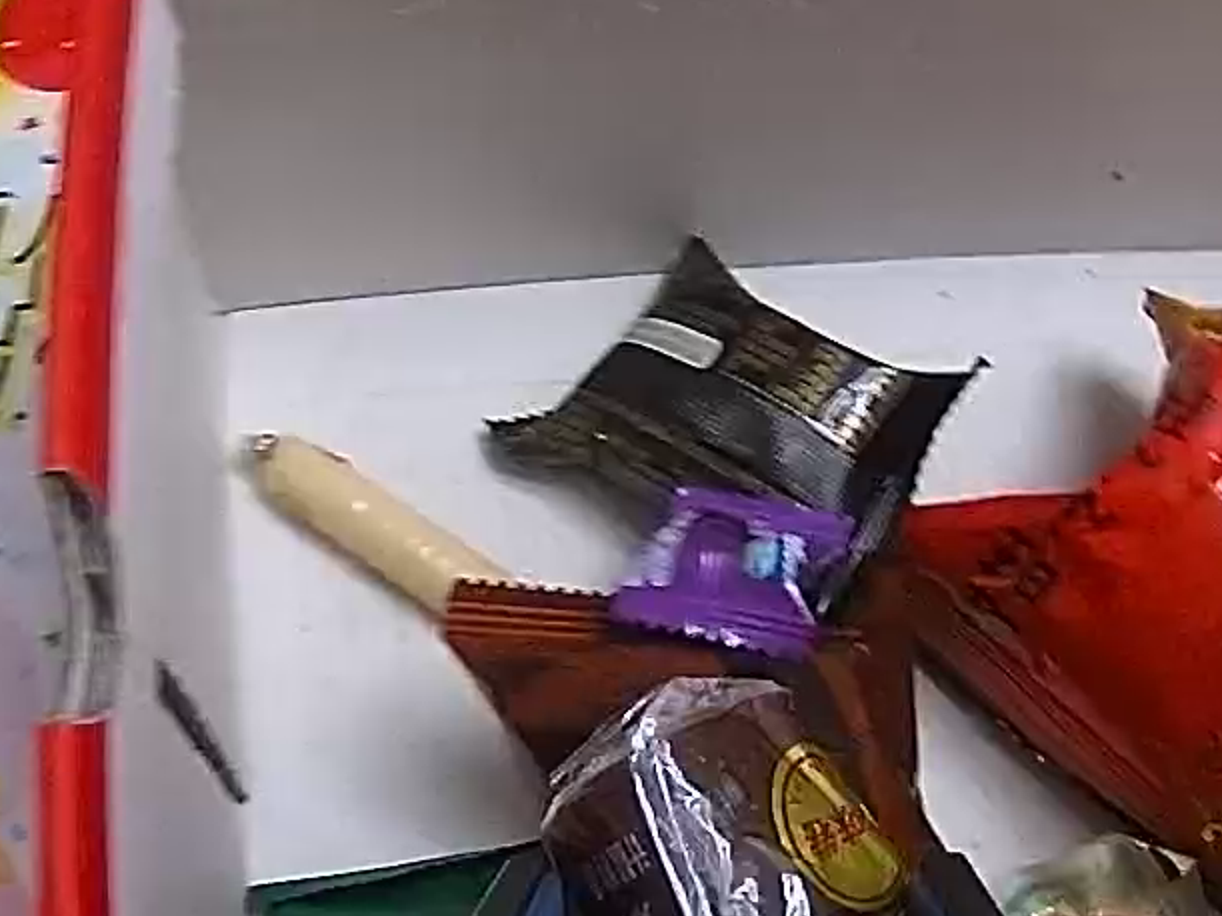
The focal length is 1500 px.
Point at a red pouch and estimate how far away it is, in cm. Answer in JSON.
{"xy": [1123, 625], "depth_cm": 22.7}
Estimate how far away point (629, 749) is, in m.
0.150
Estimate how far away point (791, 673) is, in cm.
20.9
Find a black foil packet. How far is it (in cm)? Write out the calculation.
Pixel: (711, 391)
Edge pixels: (606, 352), (905, 500)
Span in the image = √((905 - 606)² + (500 - 352)²) = 334 px
Physical span ≈ 5.8 cm
Distance from the camera = focal length × physical span / span in the image = 1500 × 5.8 / 334 = 26.0 cm
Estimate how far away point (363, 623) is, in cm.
25.8
